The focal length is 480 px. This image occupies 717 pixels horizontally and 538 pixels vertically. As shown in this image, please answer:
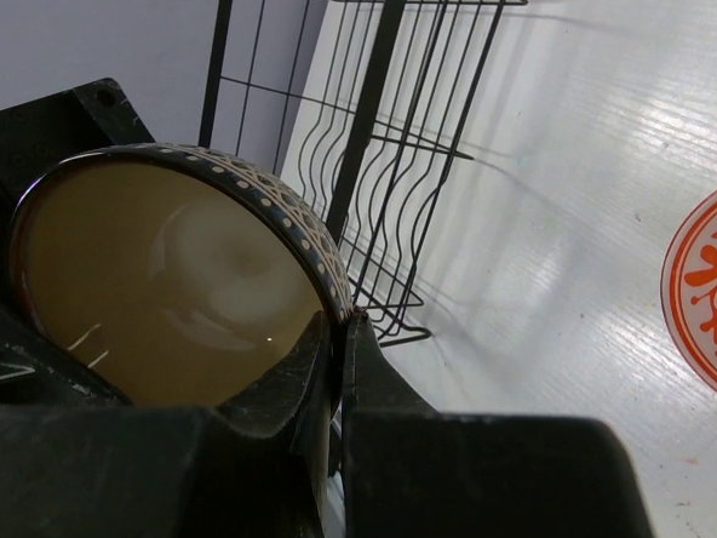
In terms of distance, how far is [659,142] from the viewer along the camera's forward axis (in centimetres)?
29.1

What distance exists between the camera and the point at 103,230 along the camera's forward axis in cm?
15.7

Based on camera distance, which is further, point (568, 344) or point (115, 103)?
point (568, 344)

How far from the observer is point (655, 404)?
0.293 m

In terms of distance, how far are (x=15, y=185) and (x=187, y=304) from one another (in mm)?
83

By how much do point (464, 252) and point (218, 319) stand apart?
280 millimetres

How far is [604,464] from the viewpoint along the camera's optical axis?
32mm

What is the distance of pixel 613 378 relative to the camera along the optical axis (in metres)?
0.314

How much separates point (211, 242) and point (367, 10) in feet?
1.533

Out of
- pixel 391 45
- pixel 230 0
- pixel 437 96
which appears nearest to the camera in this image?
pixel 391 45

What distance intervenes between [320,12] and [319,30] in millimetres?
24

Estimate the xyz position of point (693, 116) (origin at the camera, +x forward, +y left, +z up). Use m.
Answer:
(0.276, -0.197, 0.090)

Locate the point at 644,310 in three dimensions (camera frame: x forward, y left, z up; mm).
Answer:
(298, -181, -26)

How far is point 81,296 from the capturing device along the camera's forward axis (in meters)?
0.166

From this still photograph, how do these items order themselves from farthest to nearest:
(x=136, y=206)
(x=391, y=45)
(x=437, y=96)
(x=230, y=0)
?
(x=230, y=0) > (x=437, y=96) > (x=391, y=45) > (x=136, y=206)

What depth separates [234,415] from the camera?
71mm

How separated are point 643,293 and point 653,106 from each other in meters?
0.118

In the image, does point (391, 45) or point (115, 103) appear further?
point (391, 45)

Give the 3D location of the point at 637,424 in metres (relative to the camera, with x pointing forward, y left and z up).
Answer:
(0.301, -0.178, -0.099)

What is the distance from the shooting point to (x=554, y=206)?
35.0 centimetres

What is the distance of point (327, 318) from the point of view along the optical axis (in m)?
0.133

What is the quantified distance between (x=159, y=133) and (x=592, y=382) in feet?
1.966

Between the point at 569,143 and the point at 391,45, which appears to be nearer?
the point at 391,45
